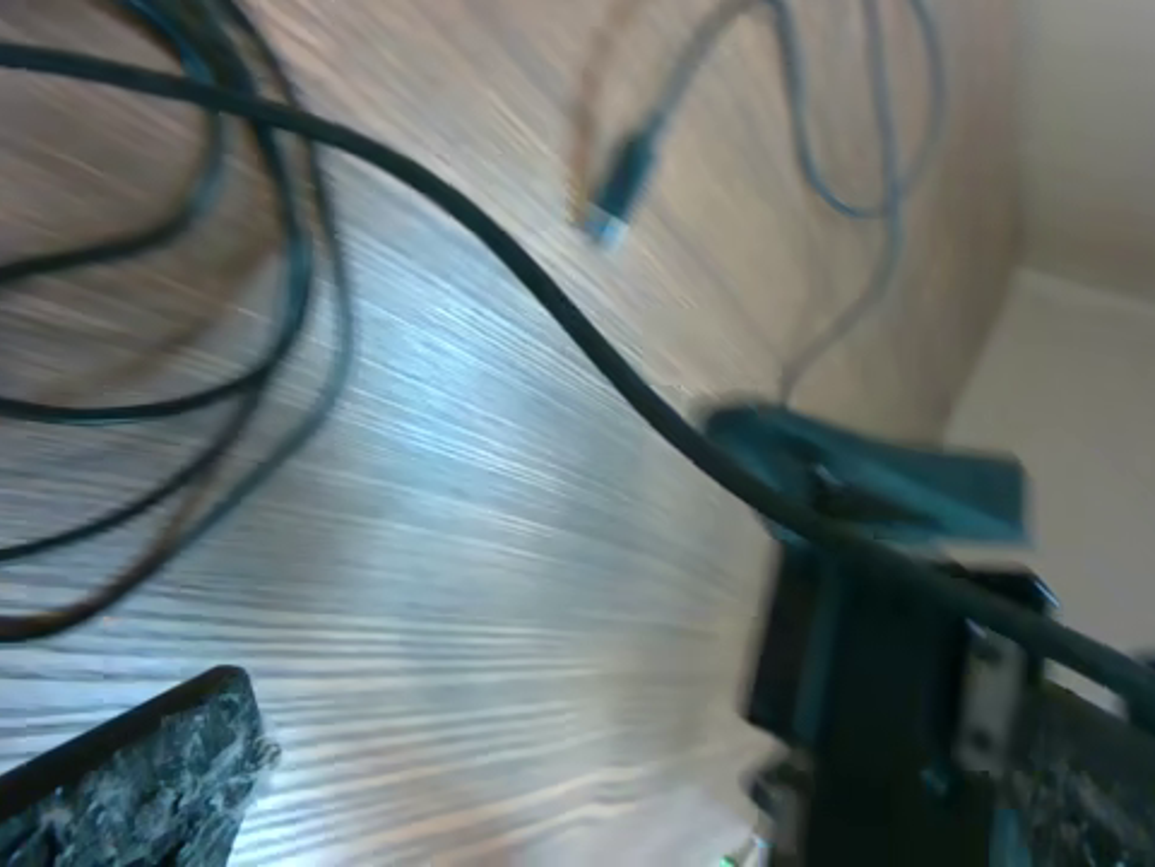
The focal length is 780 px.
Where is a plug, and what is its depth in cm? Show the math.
Position in the image: (619, 193)
Endpoints: (596, 241), (648, 127)
Size in the image = √((648 − 596)² + (241 − 127)²) = 125 px
Actual size ≈ 4.6 cm
Distance = focal length × actual size / size in the image = 780 × 4.6 / 125 = 28.7 cm
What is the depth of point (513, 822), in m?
0.41
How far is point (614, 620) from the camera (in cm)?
41.7
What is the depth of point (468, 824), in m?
0.37
